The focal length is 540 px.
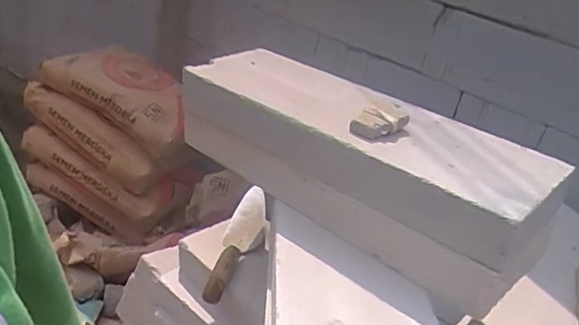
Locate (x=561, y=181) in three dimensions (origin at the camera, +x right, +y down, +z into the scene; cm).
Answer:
(33.1, 2.3, 65.7)

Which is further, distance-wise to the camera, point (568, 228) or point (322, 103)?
point (568, 228)

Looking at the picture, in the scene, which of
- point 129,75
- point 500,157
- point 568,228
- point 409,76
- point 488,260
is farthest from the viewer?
point 129,75

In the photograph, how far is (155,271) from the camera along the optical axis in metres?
1.259

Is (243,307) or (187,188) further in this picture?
(187,188)

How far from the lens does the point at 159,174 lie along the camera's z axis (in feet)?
5.477

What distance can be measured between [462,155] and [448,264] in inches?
5.71

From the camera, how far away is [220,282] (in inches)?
36.72

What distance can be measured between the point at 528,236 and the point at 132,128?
1.288 metres

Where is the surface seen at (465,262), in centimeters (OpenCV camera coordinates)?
(20.6, 11.7, 62.9)

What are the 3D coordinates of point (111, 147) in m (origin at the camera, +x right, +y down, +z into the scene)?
(-0.543, -0.046, 1.642)

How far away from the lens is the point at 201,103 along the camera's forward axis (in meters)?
0.865

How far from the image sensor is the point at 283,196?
81.2cm

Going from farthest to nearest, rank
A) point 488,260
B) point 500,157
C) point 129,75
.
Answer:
point 129,75 → point 500,157 → point 488,260

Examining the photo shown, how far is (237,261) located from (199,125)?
27.3cm

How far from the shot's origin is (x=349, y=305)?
654 millimetres

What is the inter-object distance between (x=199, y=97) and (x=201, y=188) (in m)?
0.841

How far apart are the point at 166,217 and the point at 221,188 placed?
0.655 ft

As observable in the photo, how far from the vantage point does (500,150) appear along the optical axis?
70.0cm

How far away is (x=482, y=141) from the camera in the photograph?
28.78 inches

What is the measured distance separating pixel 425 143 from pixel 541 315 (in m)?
0.461

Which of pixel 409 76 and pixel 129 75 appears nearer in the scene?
pixel 409 76

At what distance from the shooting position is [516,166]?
673 millimetres
